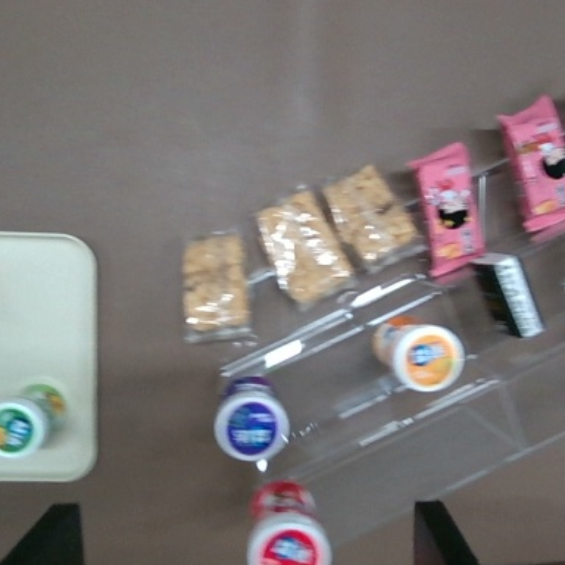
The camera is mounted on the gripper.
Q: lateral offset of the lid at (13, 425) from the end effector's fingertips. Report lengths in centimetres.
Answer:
24.8 centimetres to the left
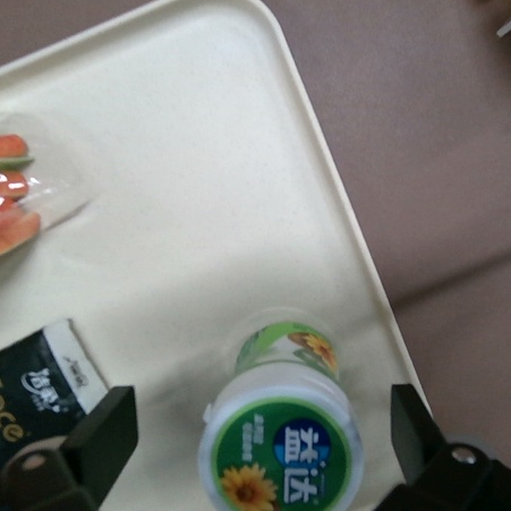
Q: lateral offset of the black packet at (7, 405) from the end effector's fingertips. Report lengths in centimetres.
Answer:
12.2 centimetres to the left
